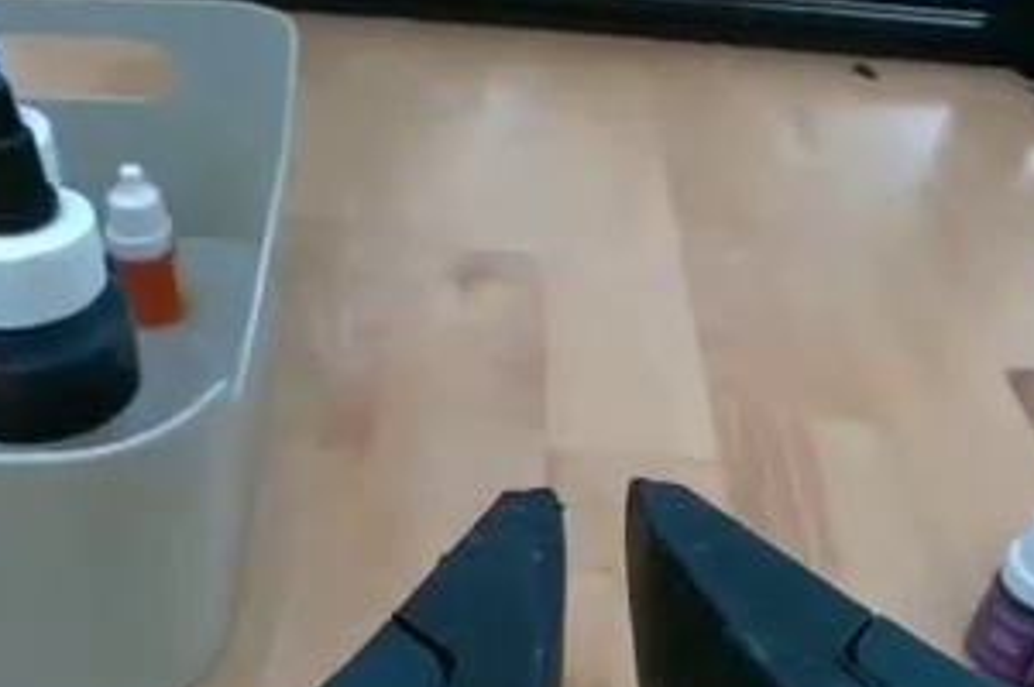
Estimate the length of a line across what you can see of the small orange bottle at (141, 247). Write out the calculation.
Physical size ≈ 4.6 cm
Opposite edges: (121, 166), (160, 323)
Size in pixels = √((160 − 121)² + (323 − 166)²) = 162 px
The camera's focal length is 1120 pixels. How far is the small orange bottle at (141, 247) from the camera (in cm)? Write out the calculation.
Depth = focal length × physical size / size in pixels = 1120 × 4.6 / 162 = 31.8 cm
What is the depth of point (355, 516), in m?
0.274
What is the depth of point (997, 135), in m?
0.476
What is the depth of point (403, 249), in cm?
37.4
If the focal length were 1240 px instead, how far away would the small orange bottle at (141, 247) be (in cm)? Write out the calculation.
Depth = focal length × physical size / size in pixels = 1240 × 4.6 / 162 = 35.2 cm
